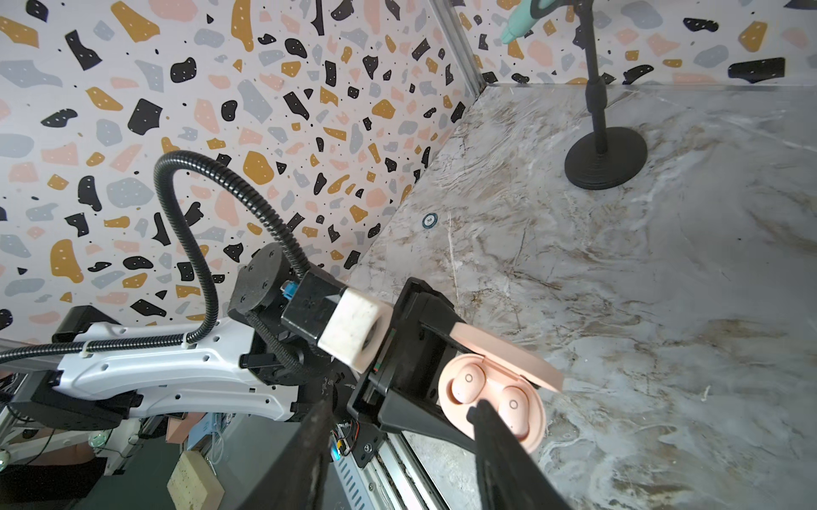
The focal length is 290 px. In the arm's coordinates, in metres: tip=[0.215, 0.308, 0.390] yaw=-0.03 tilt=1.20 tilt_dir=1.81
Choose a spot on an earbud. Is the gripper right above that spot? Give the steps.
Earbud: at (469, 381)
Going straight down, the gripper lands at: (577, 463)
Error right in the image ~ -0.007 m
Error up in the image ~ 0.028 m
Image right, in the arm's axes = (cos(yaw), sin(yaw)) = (cos(-0.03), sin(-0.03)) = (1.000, -0.030)
Image up, in the arm's axes = (-sin(yaw), cos(yaw)) = (0.030, 1.000)
Move = error right * image right + error up * image up = -0.007 * (1.000, -0.030) + 0.028 * (0.030, 1.000) = (-0.006, 0.028) m
Goal = tip + move = (0.215, 0.308) + (-0.006, 0.028) = (0.209, 0.336) m
Distance to move = sqrt((-0.006)**2 + 0.028**2) = 0.029 m
Lined up (within 0.02 m)? 0.029 >= 0.02, so no
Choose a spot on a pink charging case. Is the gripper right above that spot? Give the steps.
Pink charging case: at (509, 367)
Going straight down, the gripper lands at: (577, 463)
Error right in the image ~ 0.022 m, after correcting for the viewing angle (in raw pixels, the point is left of the landing spot)
Error up in the image ~ 0.027 m
Image right, in the arm's axes = (cos(yaw), sin(yaw)) = (cos(-0.03), sin(-0.03)) = (1.000, -0.030)
Image up, in the arm's axes = (-sin(yaw), cos(yaw)) = (0.030, 1.000)
Move = error right * image right + error up * image up = 0.022 * (1.000, -0.030) + 0.027 * (0.030, 1.000) = (0.023, 0.026) m
Goal = tip + move = (0.215, 0.308) + (0.023, 0.026) = (0.238, 0.334) m
Distance to move = sqrt(0.023**2 + 0.026**2) = 0.035 m
Lined up (within 0.02 m)? 0.035 >= 0.02, so no
